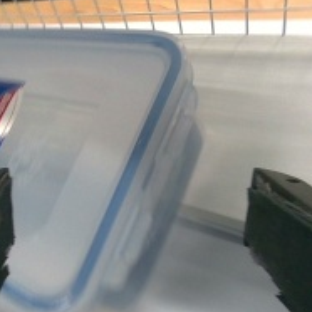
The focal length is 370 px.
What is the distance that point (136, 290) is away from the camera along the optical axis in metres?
0.187

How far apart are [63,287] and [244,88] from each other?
182 millimetres

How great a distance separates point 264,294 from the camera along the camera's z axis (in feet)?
0.575

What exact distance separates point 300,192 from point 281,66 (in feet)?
0.616

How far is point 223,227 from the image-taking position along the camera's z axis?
0.656 feet

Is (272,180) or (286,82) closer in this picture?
(272,180)

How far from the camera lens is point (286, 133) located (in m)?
0.220

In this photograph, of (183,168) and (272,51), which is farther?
(272,51)

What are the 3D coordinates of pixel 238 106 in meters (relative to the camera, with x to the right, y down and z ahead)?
(0.051, -0.031, 0.244)

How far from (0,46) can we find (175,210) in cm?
13.4

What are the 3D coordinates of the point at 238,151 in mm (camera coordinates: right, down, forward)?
(46, -2, 219)

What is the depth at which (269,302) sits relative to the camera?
17.3 cm

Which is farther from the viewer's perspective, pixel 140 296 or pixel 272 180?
pixel 140 296

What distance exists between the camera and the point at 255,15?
0.990 ft

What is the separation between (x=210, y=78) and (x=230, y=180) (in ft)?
0.307

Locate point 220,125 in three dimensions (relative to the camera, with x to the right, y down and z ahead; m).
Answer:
(0.039, -0.019, 0.238)

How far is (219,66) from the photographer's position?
0.276 metres

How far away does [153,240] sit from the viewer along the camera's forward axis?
8.05 inches

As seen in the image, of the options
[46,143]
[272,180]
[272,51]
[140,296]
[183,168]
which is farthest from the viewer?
[272,51]

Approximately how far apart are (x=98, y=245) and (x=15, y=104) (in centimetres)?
8.5

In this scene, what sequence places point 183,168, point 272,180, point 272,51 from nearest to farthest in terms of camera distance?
point 272,180 → point 183,168 → point 272,51

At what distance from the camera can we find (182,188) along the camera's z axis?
0.211 m
